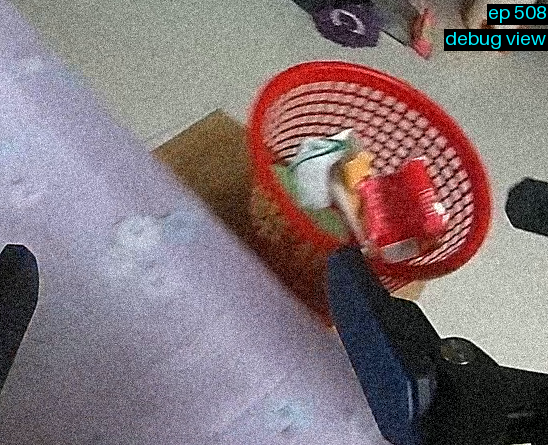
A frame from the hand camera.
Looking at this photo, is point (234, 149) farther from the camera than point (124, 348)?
Yes

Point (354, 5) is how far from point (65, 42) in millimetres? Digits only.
1231

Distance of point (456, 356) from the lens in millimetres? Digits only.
87

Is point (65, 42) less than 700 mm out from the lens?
No

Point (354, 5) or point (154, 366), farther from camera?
point (354, 5)

